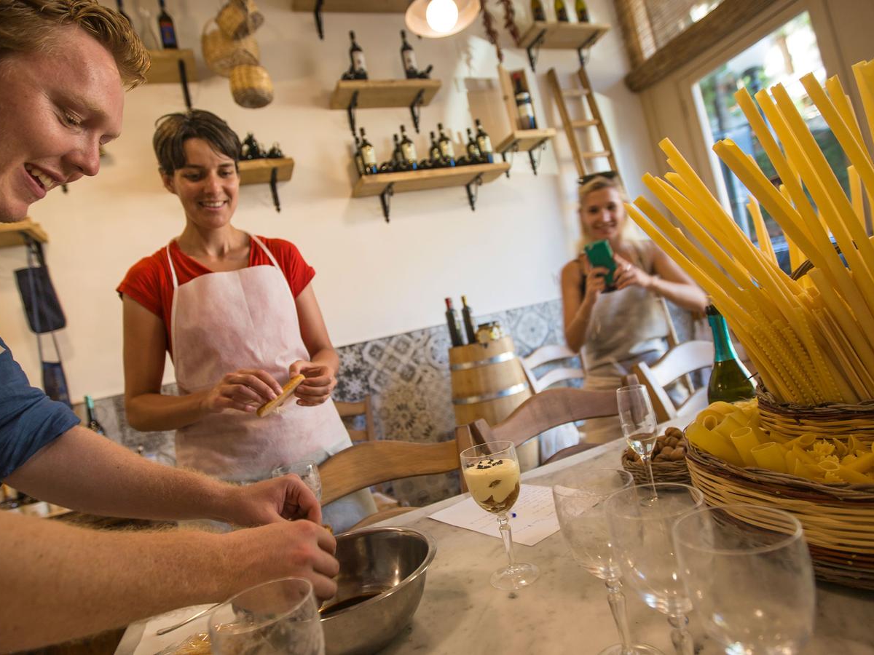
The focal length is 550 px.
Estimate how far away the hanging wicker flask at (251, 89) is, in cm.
274.2
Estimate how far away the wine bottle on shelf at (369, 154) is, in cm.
312.4
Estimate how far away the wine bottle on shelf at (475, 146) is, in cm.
338.5
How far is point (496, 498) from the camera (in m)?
0.900
